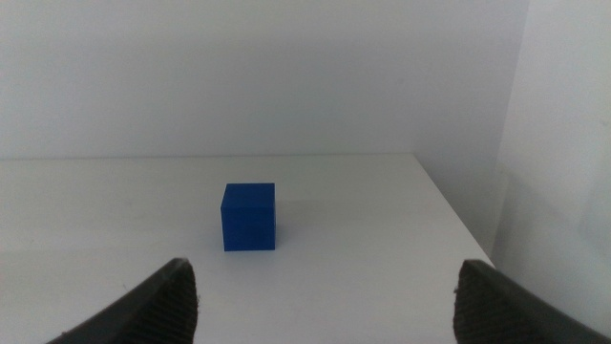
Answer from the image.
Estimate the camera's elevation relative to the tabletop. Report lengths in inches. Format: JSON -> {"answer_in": 9.6}
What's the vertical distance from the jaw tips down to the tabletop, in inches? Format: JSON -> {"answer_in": 6.5}
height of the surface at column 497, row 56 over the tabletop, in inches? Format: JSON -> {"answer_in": 5.6}
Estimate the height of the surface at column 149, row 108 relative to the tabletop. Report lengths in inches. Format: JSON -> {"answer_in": 2.9}
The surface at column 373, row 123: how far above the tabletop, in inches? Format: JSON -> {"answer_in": 1.9}
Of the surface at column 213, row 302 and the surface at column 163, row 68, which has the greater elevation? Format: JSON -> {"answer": "surface at column 163, row 68"}
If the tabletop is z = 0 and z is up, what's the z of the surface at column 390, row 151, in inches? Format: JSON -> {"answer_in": 0.0}
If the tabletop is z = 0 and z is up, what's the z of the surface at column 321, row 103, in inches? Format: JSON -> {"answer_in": 3.1}
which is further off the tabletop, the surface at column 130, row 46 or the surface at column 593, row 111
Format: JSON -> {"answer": "surface at column 130, row 46"}
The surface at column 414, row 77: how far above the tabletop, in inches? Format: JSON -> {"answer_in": 4.5}
